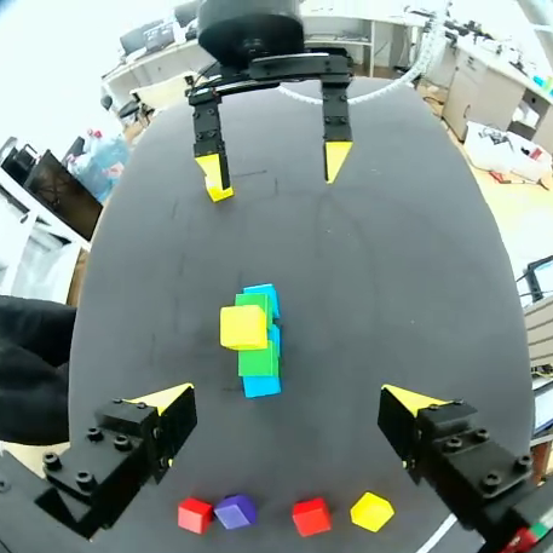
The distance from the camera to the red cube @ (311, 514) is 179mm.
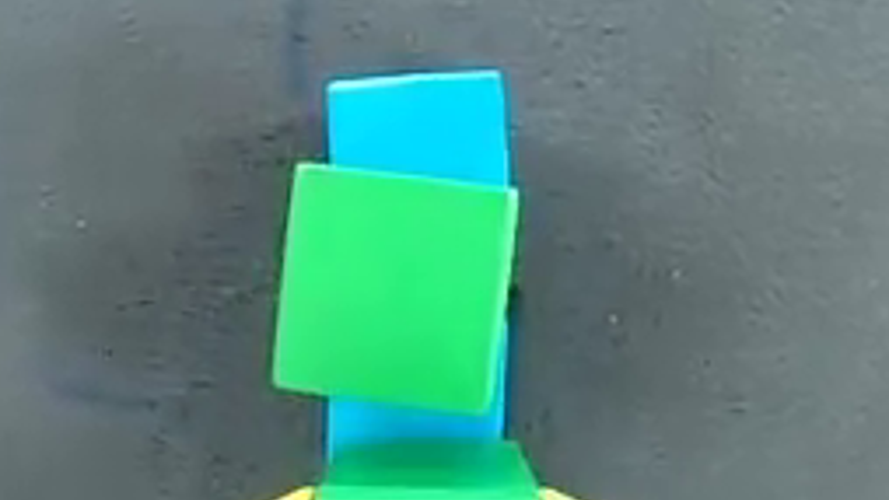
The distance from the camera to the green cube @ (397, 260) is 96mm.
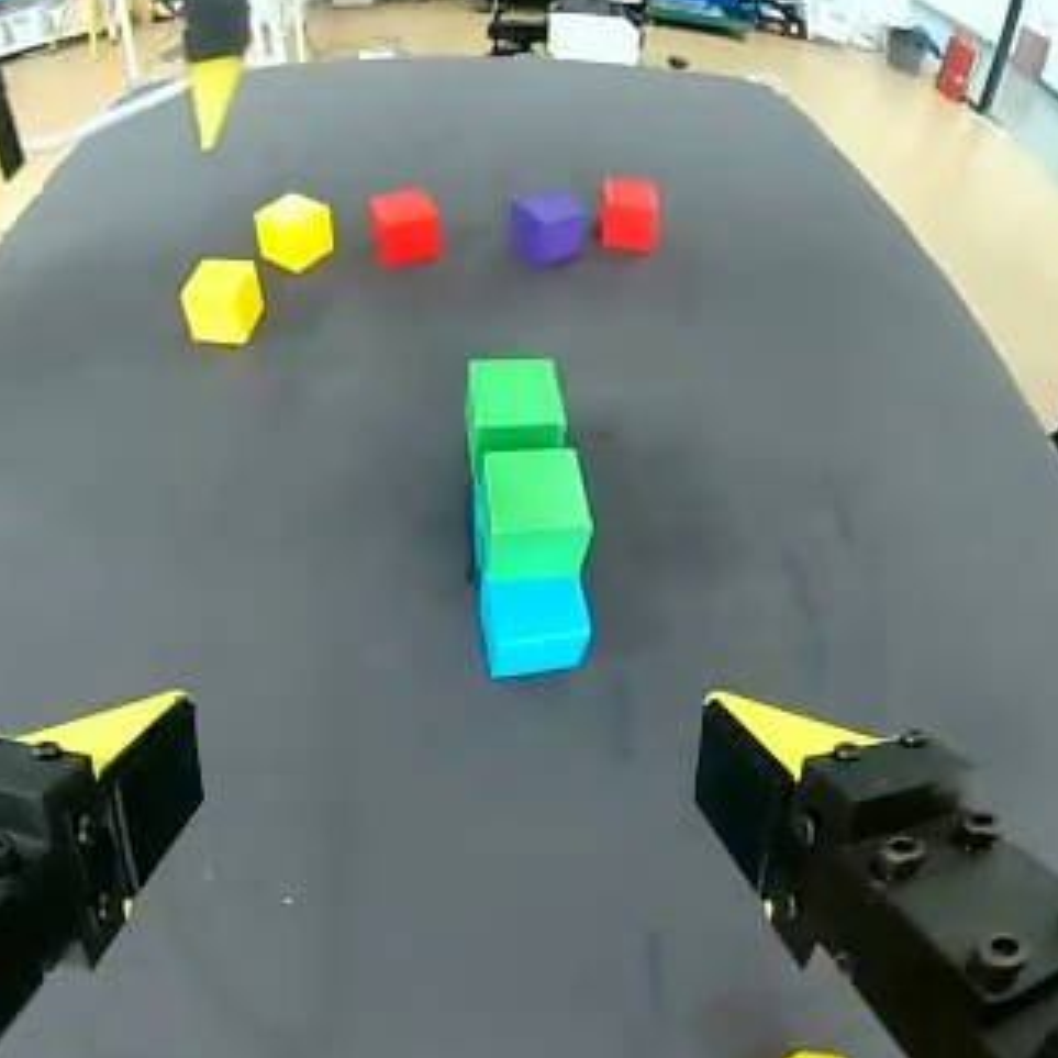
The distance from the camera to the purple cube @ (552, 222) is 356mm.
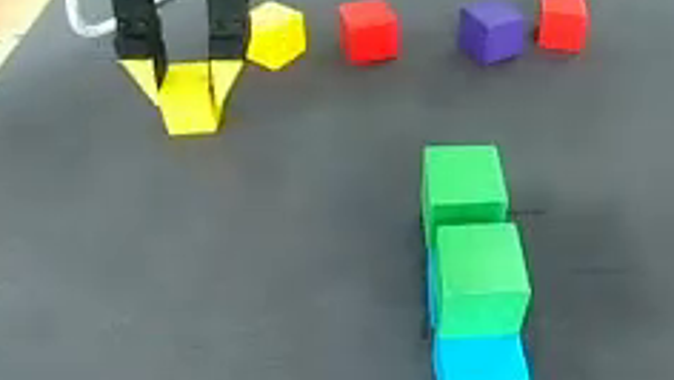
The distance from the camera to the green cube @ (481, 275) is 203mm.
